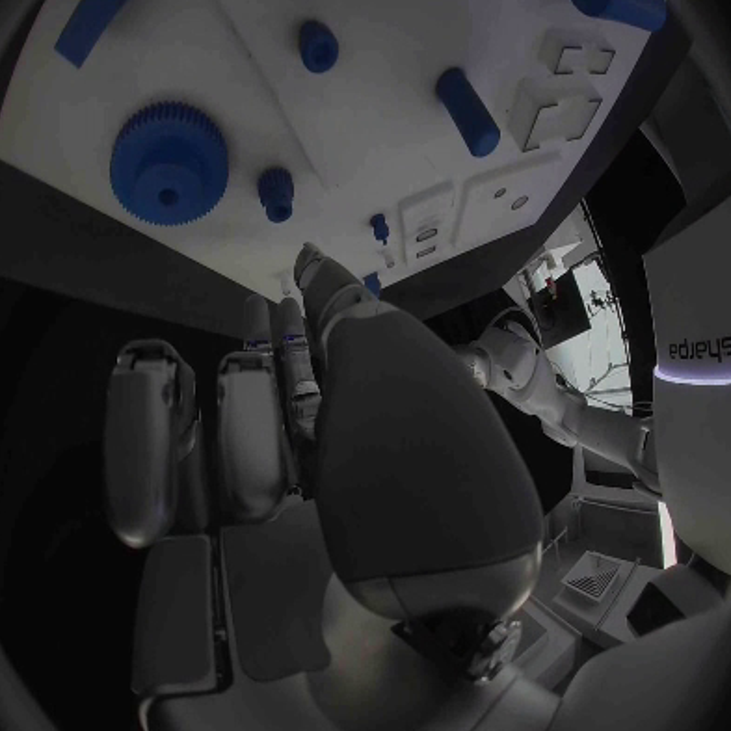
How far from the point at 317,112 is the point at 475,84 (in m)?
0.099

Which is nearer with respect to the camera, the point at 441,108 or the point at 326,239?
the point at 441,108

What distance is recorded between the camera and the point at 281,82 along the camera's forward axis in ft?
0.235

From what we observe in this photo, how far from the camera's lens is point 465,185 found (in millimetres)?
194

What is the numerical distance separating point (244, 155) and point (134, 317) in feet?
0.603

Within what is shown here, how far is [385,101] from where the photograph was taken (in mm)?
95

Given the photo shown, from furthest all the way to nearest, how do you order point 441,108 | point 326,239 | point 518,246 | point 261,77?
point 518,246 → point 326,239 → point 441,108 → point 261,77

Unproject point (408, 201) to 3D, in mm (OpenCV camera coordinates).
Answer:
(38, -110, 193)

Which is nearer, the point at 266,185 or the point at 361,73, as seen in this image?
the point at 361,73

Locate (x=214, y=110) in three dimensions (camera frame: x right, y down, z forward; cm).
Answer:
(-6.5, -9.0, 7.4)

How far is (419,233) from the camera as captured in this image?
0.781ft

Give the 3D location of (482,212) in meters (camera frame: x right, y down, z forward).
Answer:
(0.130, -0.131, 0.238)

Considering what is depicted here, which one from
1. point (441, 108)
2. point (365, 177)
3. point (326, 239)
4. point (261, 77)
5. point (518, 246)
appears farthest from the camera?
point (518, 246)

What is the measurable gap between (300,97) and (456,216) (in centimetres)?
20.6

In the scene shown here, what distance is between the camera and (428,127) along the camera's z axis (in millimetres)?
116

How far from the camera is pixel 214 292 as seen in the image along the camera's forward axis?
0.210 m

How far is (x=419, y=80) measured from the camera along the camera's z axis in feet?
0.289

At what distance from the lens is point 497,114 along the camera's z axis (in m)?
0.127

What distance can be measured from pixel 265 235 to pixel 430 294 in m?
0.390

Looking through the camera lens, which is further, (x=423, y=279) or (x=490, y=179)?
(x=423, y=279)

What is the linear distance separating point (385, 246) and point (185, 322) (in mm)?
234

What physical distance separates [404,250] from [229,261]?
0.183 metres

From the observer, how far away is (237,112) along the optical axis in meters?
0.080
